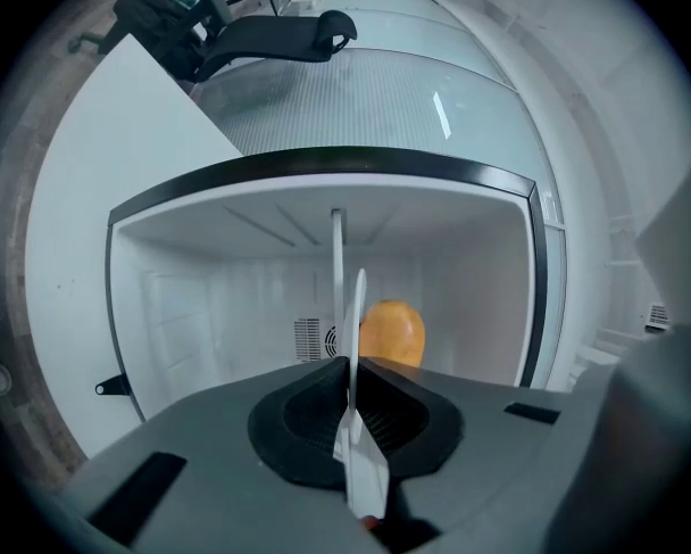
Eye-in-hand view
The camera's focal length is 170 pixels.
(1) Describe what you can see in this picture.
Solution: Through a wide-angle view past your gripper, I see an open white box-like compartment with a black rim and a vent, holding a rounded orange-yellow object that looks like a fruit, with a white surface and dark chair parts behind it.
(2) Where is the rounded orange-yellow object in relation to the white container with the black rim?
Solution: The rounded orange-yellow object is inside the white container.
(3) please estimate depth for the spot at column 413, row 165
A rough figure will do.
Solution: Approx. 89 millimetres.
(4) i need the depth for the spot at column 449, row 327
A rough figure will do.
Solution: Approx. 202 millimetres.
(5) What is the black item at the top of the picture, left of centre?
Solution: It looks like part of an office chair, with a dark seat or armrest.
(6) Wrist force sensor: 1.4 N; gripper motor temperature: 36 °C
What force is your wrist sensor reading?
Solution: 1.4 N
